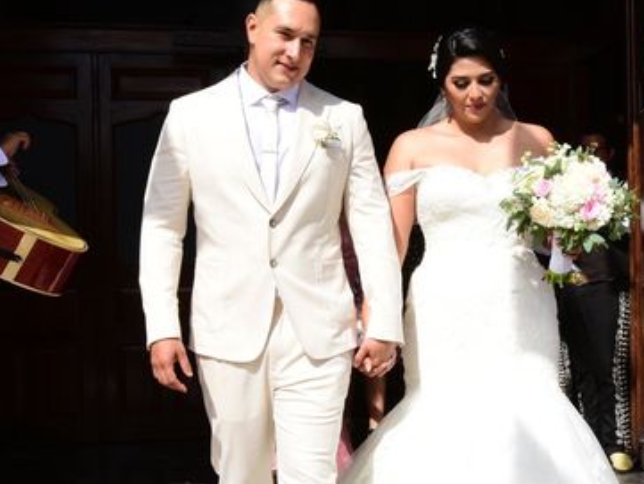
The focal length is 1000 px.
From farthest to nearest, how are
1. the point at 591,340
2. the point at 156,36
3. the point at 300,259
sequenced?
1. the point at 156,36
2. the point at 591,340
3. the point at 300,259

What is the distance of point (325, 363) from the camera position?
10.9ft

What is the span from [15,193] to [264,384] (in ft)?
7.21

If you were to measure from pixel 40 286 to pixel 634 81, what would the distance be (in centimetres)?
349

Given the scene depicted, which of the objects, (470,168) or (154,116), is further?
(154,116)

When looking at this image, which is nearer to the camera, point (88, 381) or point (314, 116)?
point (314, 116)

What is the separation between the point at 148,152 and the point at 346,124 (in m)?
4.61

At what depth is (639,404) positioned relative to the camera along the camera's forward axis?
19.2 ft

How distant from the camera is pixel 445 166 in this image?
3871 millimetres

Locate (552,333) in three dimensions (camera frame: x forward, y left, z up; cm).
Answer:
(382, -89, -35)

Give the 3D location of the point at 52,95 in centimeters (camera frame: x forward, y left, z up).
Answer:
(770, 200, 109)

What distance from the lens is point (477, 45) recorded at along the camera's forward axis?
149 inches

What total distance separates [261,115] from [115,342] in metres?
4.71

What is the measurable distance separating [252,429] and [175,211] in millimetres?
783

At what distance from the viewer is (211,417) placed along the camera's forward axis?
11.5 feet

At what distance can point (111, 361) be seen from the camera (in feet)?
25.5

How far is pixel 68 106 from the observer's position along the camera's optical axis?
7712 mm

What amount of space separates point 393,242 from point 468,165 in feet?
2.00

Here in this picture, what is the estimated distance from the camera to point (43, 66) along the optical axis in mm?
7678

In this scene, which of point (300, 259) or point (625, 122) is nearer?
point (300, 259)

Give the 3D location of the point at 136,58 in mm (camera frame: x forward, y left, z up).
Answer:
(7736, 1393, 1385)

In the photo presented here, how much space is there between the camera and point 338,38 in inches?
312

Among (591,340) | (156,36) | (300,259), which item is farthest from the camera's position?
(156,36)
